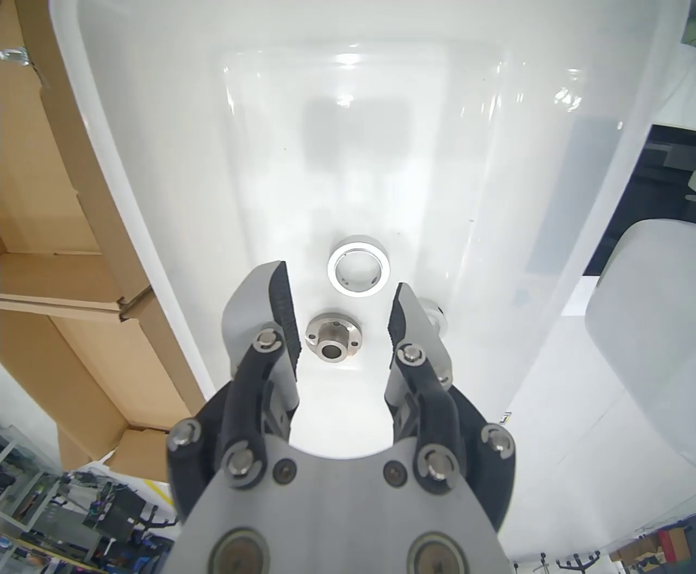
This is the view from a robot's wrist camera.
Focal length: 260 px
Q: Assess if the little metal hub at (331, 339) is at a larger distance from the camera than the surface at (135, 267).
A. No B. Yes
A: B
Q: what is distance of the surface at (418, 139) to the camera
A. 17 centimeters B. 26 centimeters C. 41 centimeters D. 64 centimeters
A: A
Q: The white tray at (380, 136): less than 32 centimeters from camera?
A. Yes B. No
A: A
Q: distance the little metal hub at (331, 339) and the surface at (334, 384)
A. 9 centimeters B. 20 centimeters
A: A
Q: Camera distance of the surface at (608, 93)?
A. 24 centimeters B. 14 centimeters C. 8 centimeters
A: B
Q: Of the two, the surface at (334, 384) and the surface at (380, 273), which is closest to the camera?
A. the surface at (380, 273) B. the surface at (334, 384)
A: A
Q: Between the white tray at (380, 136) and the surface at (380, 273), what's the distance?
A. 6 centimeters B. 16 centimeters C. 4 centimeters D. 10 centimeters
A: D
